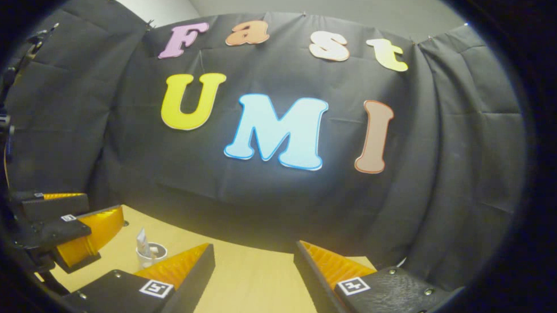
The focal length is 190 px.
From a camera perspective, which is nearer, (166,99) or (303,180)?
(303,180)

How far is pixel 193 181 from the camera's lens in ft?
2.169

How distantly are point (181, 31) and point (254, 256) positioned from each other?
4.677ft

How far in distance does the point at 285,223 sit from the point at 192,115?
629 millimetres

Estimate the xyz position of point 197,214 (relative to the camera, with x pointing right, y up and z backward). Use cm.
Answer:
(-31.7, -26.6, -64.7)

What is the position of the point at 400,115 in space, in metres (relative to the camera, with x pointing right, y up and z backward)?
(0.543, 0.204, -0.655)

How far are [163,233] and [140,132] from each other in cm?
55.0

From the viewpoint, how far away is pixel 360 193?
24.99 inches

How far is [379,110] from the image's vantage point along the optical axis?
0.659 metres

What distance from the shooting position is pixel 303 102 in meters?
0.686

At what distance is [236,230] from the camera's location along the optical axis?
64.0 centimetres

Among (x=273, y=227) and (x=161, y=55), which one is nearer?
(x=273, y=227)

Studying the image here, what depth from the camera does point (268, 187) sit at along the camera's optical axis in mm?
644

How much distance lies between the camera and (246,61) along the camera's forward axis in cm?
73.4

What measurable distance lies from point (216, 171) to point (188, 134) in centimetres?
22.3

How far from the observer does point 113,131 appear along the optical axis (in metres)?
0.699

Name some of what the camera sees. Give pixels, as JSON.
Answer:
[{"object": "cup", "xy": [151, 254]}]
